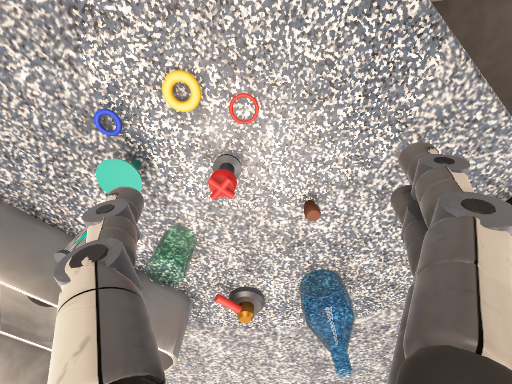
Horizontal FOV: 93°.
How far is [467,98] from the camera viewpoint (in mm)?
379

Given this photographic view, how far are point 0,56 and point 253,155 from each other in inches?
15.96

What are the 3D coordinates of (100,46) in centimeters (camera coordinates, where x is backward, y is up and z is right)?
(-35.3, 21.1, -22.6)

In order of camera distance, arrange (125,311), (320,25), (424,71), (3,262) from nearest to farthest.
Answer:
(125,311) < (320,25) < (424,71) < (3,262)

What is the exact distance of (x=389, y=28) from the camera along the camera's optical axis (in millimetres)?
337

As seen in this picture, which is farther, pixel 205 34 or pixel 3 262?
pixel 3 262

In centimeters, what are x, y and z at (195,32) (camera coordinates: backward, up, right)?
(-34.3, 22.5, -8.5)

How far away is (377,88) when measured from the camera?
1.228 ft

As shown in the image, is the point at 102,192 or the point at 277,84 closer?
the point at 277,84

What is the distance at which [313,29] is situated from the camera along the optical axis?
339 mm

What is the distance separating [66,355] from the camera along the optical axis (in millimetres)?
52

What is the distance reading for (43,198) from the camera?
48.0 centimetres

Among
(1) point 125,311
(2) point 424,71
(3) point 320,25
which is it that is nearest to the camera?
(1) point 125,311

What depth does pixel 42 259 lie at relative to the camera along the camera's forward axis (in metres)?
0.454

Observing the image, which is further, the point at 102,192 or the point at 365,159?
the point at 102,192

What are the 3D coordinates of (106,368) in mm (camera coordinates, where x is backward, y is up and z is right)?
(-48, -35, -30)

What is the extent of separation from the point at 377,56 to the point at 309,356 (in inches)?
31.34

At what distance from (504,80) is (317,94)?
1.363 metres

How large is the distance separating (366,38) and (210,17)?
220 mm

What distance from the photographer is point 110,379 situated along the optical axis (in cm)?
4.7

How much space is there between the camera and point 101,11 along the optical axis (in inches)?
13.10

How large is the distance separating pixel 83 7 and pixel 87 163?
239 millimetres

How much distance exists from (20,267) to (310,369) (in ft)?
2.651
